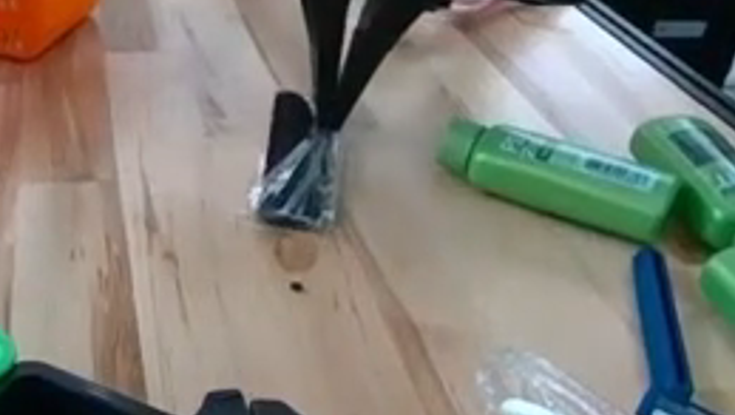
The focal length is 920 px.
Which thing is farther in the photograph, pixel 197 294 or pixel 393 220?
pixel 393 220

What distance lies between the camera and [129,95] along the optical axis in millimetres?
481

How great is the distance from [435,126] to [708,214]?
0.138 meters

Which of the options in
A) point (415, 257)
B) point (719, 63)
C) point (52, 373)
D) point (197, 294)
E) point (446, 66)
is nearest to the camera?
point (52, 373)

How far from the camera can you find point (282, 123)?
434 millimetres

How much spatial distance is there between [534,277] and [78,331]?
0.182 m

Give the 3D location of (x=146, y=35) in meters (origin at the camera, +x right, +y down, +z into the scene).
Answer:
(-0.135, -0.105, 0.558)

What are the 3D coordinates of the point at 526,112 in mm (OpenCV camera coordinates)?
(80, -49, 529)

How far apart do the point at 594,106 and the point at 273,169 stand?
0.691ft

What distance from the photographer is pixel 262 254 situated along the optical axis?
37.1cm

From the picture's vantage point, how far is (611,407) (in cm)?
32.6

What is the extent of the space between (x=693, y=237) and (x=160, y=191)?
0.229m

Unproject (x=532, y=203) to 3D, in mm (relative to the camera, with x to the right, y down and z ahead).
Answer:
(68, -1, 427)

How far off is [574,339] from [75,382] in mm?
202

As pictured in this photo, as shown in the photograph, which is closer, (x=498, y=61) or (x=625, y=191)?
(x=625, y=191)

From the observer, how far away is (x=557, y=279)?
389mm

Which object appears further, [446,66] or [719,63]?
[719,63]

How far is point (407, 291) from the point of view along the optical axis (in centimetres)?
36.5

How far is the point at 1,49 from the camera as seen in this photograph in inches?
19.51

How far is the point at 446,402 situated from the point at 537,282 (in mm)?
88

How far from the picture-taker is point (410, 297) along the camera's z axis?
362 millimetres

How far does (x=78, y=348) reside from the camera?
30.4 centimetres

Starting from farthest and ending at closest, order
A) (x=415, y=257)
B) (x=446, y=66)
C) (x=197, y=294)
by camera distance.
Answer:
1. (x=446, y=66)
2. (x=415, y=257)
3. (x=197, y=294)
